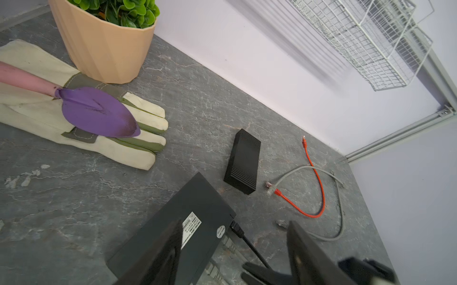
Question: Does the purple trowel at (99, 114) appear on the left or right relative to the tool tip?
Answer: left

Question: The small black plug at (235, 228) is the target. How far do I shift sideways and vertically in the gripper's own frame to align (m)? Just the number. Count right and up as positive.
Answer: [0.011, -0.171]

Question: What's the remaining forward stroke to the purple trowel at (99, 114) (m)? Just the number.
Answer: 0.177

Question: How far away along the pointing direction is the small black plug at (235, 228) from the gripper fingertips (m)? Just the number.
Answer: 0.128

